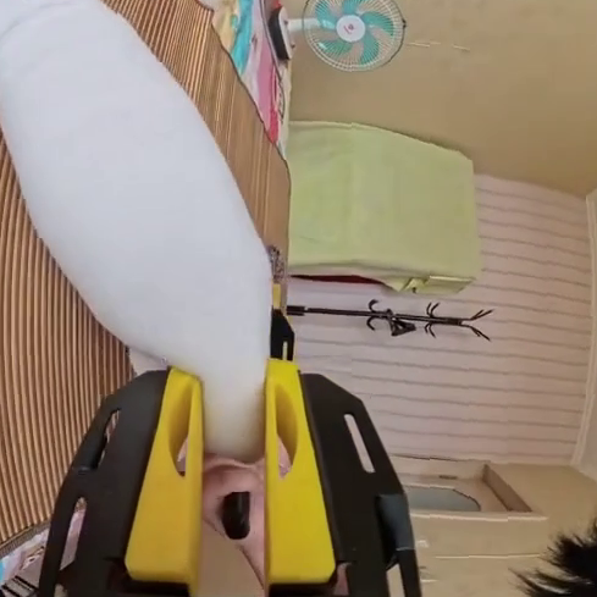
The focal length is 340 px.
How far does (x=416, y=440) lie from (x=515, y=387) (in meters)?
0.930

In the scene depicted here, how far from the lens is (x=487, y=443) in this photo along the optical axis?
246.8cm

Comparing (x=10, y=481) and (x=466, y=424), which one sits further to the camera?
(x=466, y=424)

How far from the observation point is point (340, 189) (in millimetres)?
2218

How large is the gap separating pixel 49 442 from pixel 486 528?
2.100 meters

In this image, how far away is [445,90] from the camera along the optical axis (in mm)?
1768

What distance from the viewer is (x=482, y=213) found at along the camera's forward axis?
2.574 m

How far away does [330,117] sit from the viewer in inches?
83.42

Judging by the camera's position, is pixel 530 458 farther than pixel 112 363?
Yes

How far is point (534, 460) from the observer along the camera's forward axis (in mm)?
2412

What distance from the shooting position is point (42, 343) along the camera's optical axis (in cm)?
24.1

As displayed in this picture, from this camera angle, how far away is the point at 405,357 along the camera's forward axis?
2565 mm

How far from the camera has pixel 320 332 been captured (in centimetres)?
264.1

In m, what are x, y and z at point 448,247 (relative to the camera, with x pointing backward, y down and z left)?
(-2.257, -0.368, -1.012)

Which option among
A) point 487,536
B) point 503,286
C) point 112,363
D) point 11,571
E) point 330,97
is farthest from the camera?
point 503,286

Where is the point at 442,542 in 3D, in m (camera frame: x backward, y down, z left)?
(-1.388, 1.170, -0.785)

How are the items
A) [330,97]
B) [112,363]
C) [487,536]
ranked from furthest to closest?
[330,97] → [487,536] → [112,363]

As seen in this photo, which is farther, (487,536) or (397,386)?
(397,386)

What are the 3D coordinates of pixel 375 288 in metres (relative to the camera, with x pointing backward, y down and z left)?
(-2.578, -0.081, -0.574)

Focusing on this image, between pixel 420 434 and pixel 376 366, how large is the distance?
0.656m

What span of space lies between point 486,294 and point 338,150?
4.996ft

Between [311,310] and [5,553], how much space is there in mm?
2458

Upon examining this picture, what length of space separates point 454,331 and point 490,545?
5.085 ft
